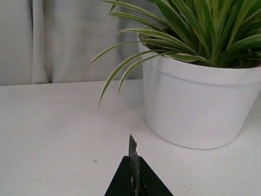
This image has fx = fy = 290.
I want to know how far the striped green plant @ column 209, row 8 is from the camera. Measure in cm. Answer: About 32.5 centimeters.
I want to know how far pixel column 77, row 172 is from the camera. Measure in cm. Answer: About 35.2 centimeters.
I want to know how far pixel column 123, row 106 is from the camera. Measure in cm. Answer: About 49.1 centimeters.
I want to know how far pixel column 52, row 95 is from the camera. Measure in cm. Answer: About 50.9 centimeters.
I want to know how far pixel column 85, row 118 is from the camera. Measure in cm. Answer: About 45.6 centimeters.
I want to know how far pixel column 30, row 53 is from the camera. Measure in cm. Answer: About 48.7 centimeters.
